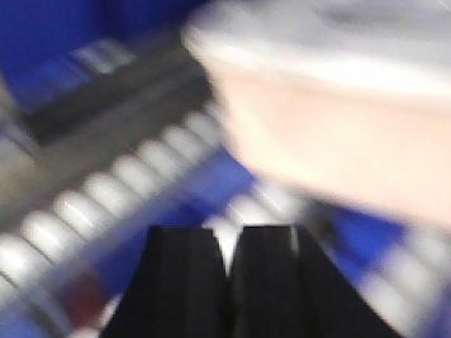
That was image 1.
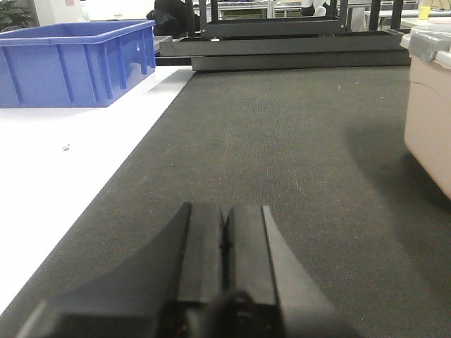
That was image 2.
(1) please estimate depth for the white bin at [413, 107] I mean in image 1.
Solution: Approx. 423 millimeters
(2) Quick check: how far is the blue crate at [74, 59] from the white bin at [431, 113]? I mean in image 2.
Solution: Approx. 676 millimeters
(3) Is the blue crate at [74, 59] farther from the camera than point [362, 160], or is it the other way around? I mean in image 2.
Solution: The blue crate at [74, 59]
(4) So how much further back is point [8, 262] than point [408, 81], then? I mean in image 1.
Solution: Approx. 145 millimeters
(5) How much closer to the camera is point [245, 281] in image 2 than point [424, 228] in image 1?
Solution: 413 millimeters
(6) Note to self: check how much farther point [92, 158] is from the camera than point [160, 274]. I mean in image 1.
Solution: Approx. 510 millimeters
